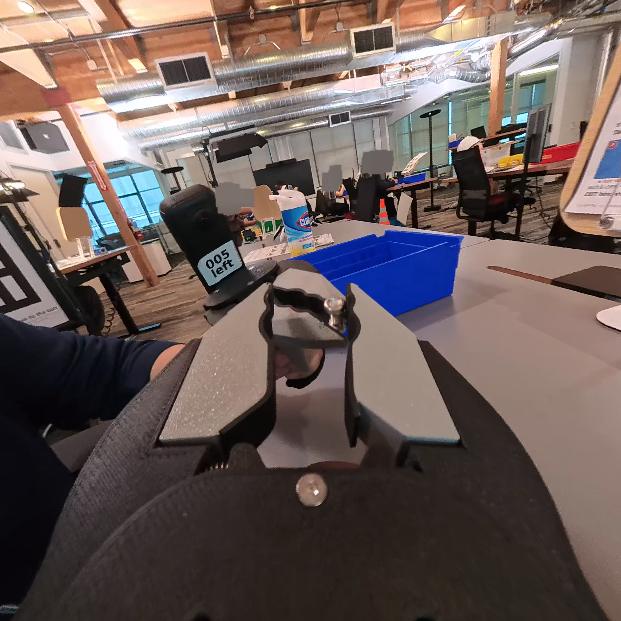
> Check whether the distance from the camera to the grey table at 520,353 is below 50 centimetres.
Yep
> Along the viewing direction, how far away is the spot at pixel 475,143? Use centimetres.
About 275.8 centimetres
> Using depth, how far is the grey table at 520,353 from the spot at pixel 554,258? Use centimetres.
About 35.3 centimetres
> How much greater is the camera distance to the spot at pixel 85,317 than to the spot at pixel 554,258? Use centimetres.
About 150.7 centimetres
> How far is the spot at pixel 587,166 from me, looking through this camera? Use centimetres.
About 29.8 centimetres
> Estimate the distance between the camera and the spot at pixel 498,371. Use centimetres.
About 28.7 centimetres
